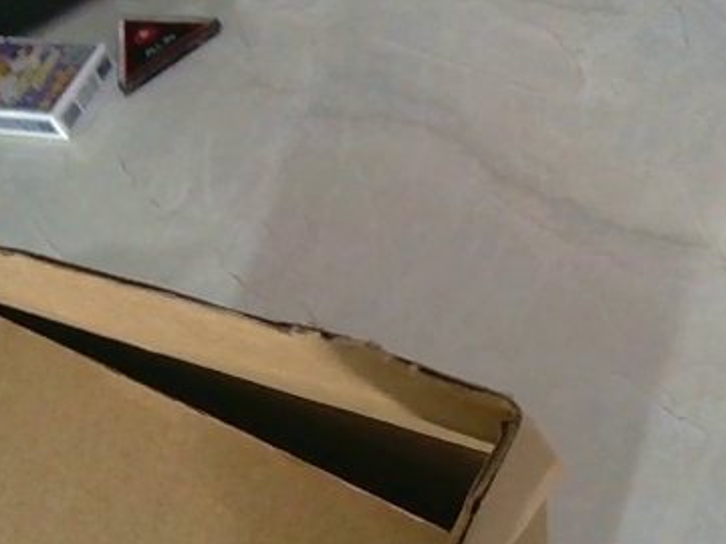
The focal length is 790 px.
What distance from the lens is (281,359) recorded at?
4.27 inches

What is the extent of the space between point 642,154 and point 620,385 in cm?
11.7

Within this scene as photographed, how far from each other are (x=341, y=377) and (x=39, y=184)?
14.81 inches

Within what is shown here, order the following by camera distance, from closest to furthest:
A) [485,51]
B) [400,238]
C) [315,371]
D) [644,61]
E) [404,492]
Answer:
1. [315,371]
2. [404,492]
3. [400,238]
4. [644,61]
5. [485,51]

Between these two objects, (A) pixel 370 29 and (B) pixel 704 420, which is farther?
(A) pixel 370 29

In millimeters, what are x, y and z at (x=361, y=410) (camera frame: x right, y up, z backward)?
(0, -20, -114)

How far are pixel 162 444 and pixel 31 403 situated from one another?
0.028 metres

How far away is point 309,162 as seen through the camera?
0.395 meters

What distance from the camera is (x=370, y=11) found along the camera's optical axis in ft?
1.496

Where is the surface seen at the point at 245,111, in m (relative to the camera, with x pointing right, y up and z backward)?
(-0.061, 0.084, -0.429)

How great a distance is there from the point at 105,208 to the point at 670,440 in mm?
291

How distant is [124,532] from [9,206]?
0.350 metres

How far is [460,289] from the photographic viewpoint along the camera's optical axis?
327mm

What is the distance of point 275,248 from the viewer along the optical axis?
36.6 centimetres

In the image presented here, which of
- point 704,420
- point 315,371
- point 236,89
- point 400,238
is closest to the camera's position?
point 315,371

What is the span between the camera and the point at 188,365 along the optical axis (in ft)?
0.464

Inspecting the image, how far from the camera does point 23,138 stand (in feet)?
1.518

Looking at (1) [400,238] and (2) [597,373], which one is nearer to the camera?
(2) [597,373]

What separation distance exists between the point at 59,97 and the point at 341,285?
210mm

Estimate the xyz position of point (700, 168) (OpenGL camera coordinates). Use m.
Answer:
(0.145, 0.045, -0.333)

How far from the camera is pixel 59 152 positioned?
1.466 feet

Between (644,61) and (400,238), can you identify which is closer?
(400,238)

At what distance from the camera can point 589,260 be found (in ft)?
1.048
